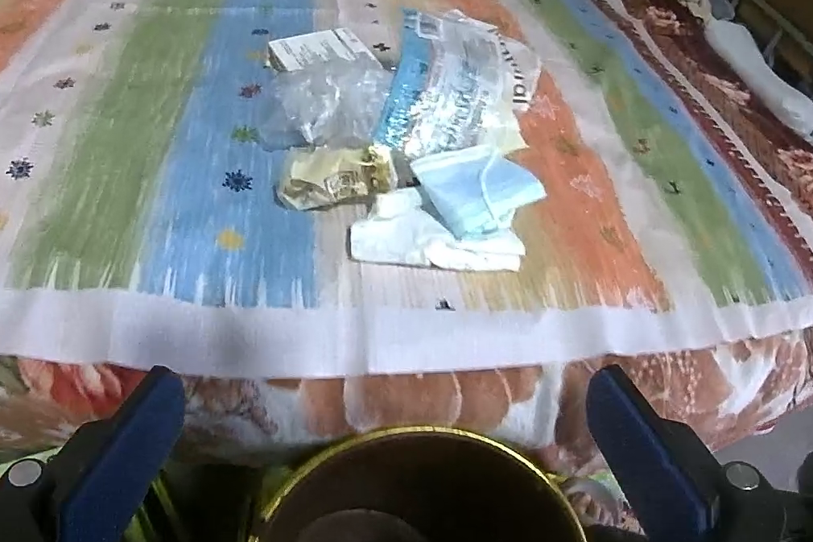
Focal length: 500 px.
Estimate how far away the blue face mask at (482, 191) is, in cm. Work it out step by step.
True size: about 7.1 cm
Edges: (449, 151), (510, 224)
Apparent size = sqrt((510 - 449)^2 + (224 - 151)^2) = 95 px
Depth = focal length * true size / apparent size = 500 * 7.1 / 95 = 37.4 cm
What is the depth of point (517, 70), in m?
0.469
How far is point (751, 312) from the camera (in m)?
0.417
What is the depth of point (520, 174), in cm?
37.6
